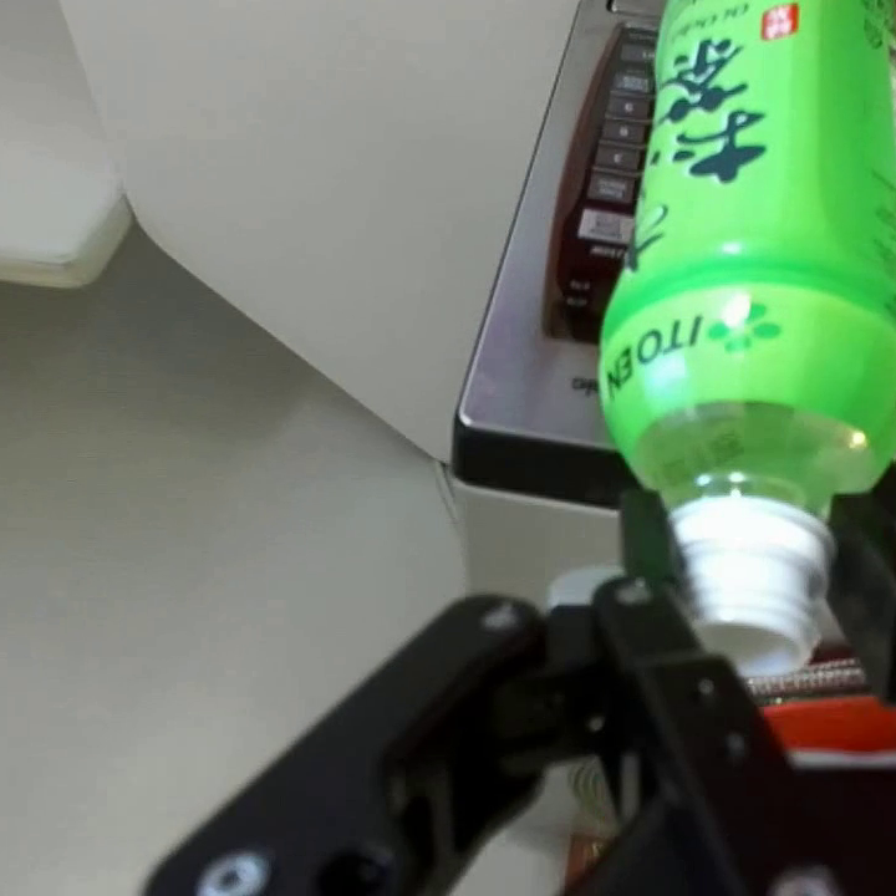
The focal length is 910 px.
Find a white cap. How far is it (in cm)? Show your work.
Position in the image: (753, 543)
Edge pixels: (752, 497), (752, 675)
Span in the image = 675 - 497 = 178 px
Physical span ≈ 3.1 cm
Distance from the camera = focal length * physical span / span in the image = 910 * 3.1 / 178 = 15.8 cm
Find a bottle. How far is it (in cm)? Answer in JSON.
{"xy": [764, 309], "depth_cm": 16.8}
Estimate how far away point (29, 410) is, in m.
0.813
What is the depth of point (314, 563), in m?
0.803
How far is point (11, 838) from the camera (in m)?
0.674
